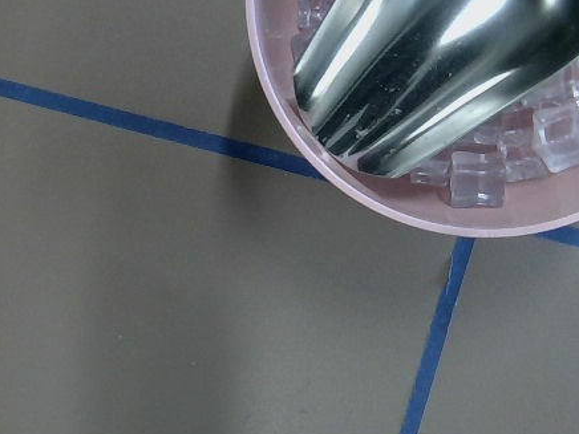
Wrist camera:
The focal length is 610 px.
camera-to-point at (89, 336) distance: 36.0 cm.
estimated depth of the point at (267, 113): 35.9 cm.
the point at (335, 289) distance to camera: 36.0 cm.
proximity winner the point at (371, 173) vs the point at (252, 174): The point at (371, 173).
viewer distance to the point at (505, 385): 36.1 cm.
